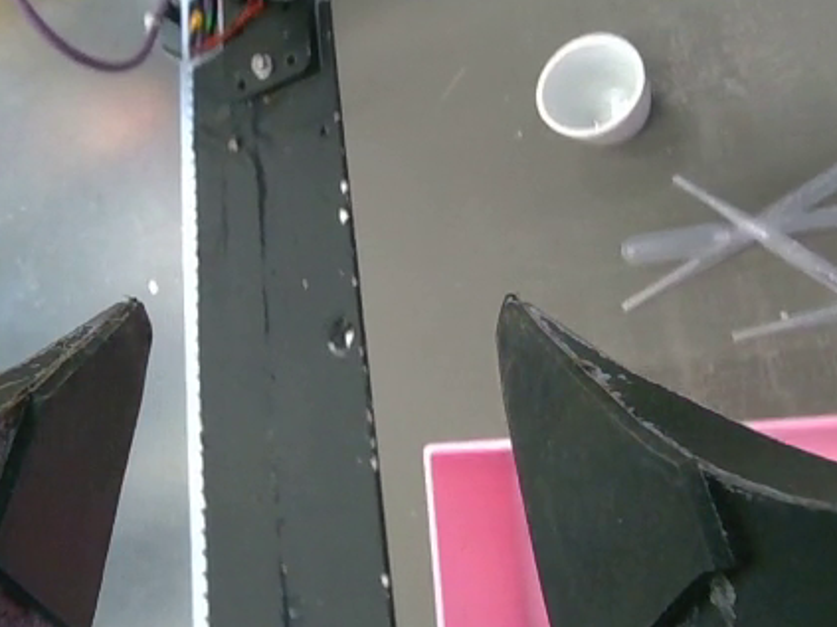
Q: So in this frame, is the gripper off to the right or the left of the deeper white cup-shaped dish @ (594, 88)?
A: left
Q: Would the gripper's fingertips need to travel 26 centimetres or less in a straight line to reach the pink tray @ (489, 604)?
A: yes
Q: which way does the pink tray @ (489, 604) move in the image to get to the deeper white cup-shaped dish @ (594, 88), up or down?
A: up
